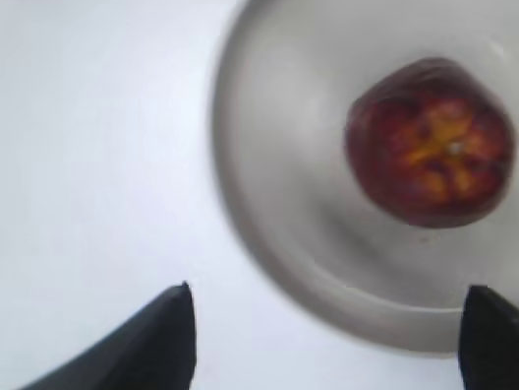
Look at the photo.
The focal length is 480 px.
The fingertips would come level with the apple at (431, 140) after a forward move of 0.125 m.
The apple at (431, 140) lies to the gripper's right.
